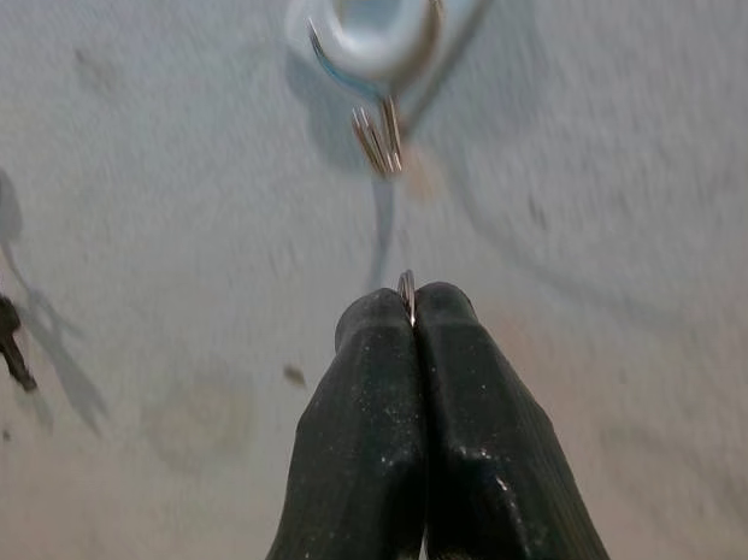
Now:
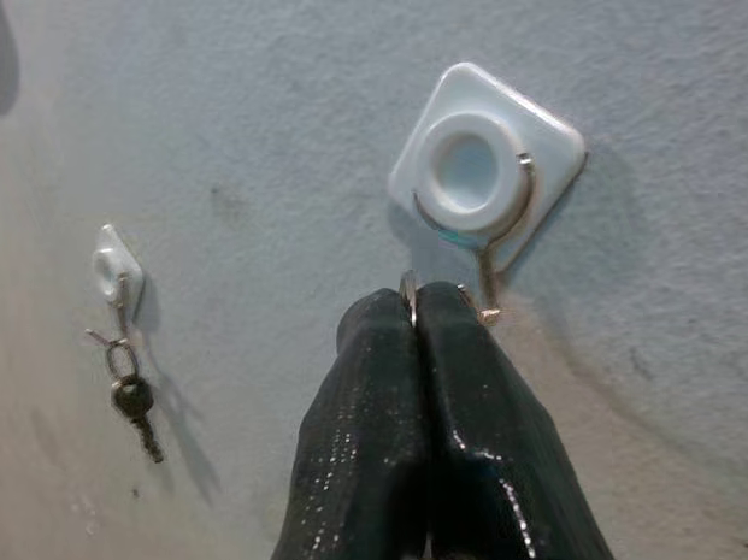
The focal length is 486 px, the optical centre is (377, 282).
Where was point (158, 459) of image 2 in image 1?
[28, 387]
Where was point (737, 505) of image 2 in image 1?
[616, 339]
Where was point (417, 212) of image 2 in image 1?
[316, 62]
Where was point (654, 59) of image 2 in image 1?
out of view
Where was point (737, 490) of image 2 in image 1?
[617, 325]
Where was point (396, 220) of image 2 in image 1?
[294, 75]
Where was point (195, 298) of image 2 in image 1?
[65, 192]
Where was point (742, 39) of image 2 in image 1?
out of view
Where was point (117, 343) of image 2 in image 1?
out of view
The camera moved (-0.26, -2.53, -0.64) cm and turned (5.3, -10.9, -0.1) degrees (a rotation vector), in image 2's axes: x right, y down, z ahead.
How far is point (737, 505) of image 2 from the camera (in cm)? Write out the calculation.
In image 1: (616, 339)
Lens distortion: small
Without the rotation = (616, 339) rotated by (-5.3, 10.9, 0.1) degrees = (750, 396)
Parallax in y = 396 − 505 = -109 px
Pixels from centre = 396 − 282 = 114 px
Depth = (focal length × move down − pixels from centre × move ahead) ÷ parallax = (486 × (-2.53) − 114 × (-0.64)) ÷ (-109) = (-1229.58 − (-72.96)) ÷ (-109) = -1156.62 ÷ (-109) = 10.6 cm
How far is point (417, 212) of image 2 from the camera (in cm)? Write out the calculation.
In image 1: (316, 62)
Lens distortion: small
Without the rotation = (316, 62) rotated by (-5.3, 10.9, 0.1) degrees = (410, 115)
Parallax in y = 115 − 212 = -97 px
Pixels from centre = 115 − 282 = -167 px
Depth = (focal length × move down − pixels from centre × move ahead) ÷ parallax = (486 × (-2.53) − (-167) × (-0.64)) ÷ (-97) = (-1229.58 − 106.88) ÷ (-97) = -1336.46 ÷ (-97) = 13.8 cm
